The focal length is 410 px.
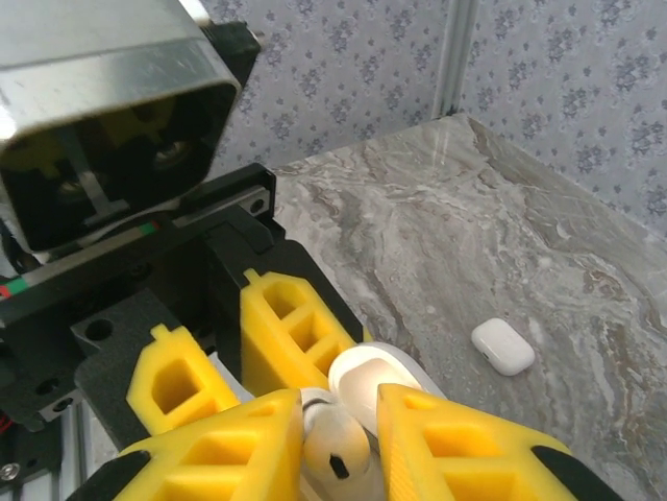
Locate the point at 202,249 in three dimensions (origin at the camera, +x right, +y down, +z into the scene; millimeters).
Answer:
(-40, 0, 122)

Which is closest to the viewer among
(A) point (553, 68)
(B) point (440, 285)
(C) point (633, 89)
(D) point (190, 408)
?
(D) point (190, 408)

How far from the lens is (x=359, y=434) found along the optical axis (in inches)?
3.43

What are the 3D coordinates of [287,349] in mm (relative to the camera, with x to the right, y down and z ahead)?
(-13, 26, 105)

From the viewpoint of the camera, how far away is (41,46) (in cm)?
6.5

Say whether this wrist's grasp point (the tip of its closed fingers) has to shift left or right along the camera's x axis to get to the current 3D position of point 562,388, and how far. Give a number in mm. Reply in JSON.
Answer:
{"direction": "right", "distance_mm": 221}

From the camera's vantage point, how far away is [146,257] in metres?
0.110

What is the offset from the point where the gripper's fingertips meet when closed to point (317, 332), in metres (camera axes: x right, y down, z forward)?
(-0.006, -0.013, 0.020)

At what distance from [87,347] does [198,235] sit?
4.1 centimetres

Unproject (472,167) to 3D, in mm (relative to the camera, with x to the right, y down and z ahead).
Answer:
(224, -135, 663)

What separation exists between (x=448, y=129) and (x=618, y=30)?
28.5 centimetres

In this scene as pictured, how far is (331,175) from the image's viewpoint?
65.4cm

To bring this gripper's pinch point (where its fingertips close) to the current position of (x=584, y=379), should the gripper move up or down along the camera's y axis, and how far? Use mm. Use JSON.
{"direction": "down", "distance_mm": 93}

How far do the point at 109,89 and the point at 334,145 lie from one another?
0.740 meters

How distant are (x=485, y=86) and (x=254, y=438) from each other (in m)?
0.810

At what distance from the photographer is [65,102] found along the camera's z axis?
0.064m

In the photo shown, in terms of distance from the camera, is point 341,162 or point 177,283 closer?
point 177,283

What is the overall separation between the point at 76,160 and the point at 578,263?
56.2 centimetres

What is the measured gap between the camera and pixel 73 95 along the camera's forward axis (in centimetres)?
6.5

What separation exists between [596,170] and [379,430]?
2.184ft

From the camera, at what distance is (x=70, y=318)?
0.340 ft

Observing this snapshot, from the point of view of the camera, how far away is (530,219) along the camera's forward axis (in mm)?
571

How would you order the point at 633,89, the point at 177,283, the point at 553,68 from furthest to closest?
the point at 553,68
the point at 633,89
the point at 177,283

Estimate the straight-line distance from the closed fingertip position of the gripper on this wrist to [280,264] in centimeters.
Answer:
4.5

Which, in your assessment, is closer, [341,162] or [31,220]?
[31,220]

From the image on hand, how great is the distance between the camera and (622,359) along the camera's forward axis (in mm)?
415

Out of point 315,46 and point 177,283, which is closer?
point 177,283
